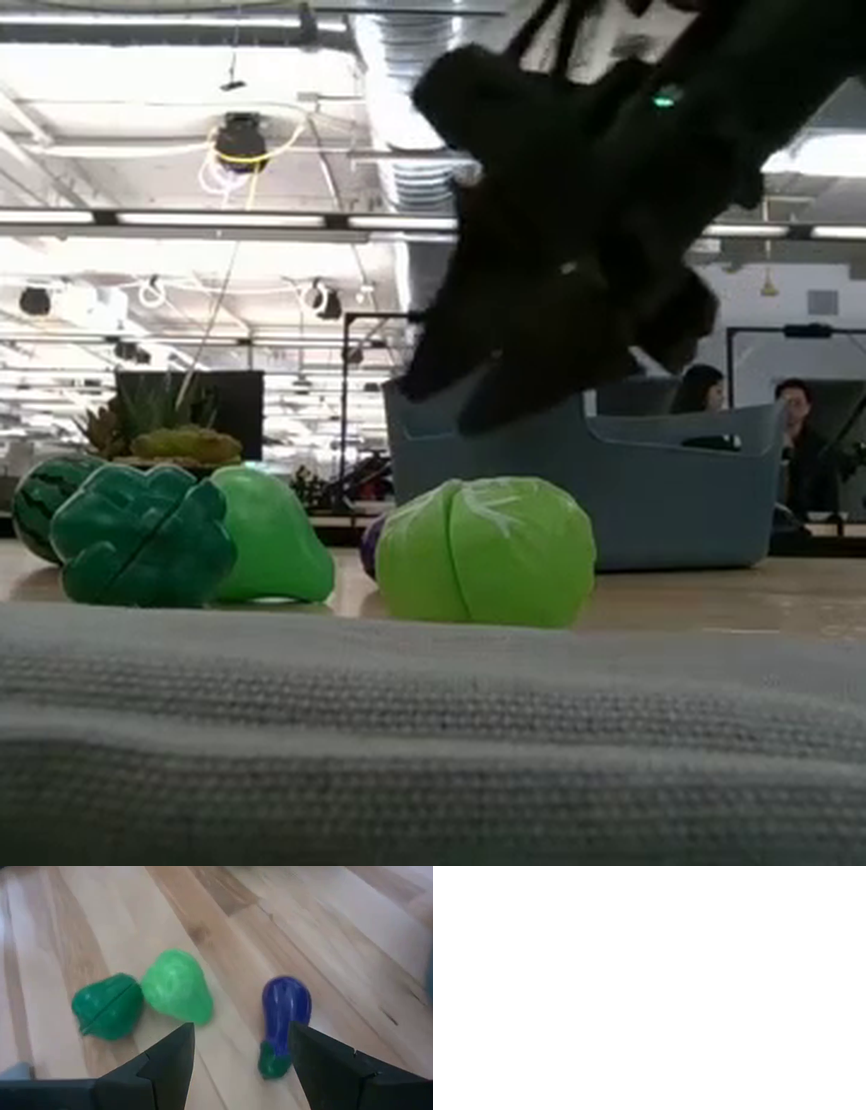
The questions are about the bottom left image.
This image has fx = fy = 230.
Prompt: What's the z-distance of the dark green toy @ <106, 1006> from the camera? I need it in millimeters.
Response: Estimated at 170 mm.

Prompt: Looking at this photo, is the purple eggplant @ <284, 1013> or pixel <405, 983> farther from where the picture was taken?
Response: Probably pixel <405, 983>.

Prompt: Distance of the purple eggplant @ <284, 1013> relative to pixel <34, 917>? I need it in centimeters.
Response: About 32.3 cm, straight-line.

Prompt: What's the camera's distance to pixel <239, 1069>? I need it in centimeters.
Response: Its depth is about 17.2 cm.

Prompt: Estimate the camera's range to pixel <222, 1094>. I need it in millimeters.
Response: The depth is 167 mm.

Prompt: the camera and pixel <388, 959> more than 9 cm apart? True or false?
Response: true

